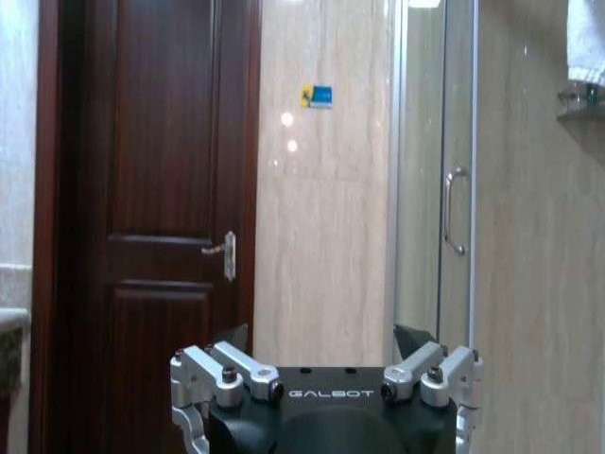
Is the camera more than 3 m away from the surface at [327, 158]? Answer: no
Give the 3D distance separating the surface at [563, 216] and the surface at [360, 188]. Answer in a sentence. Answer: distance from the surface at [563, 216] to the surface at [360, 188] is roughly 0.86 m
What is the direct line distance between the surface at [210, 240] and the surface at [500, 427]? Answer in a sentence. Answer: Measured point to point, the surface at [210, 240] and the surface at [500, 427] are 1.31 m apart.
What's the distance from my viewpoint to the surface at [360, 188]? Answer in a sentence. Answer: From the lens, the surface at [360, 188] is about 1.21 m away.
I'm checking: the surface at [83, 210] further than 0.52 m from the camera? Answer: yes
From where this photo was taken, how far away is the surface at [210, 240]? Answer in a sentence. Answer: Relative to the camera, the surface at [210, 240] sits at a depth of 1.27 m.
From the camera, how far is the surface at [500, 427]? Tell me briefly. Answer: The depth at the surface at [500, 427] is 1.24 m.
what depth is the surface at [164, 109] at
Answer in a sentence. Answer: Looking through the camera, the surface at [164, 109] is about 1.27 m away.
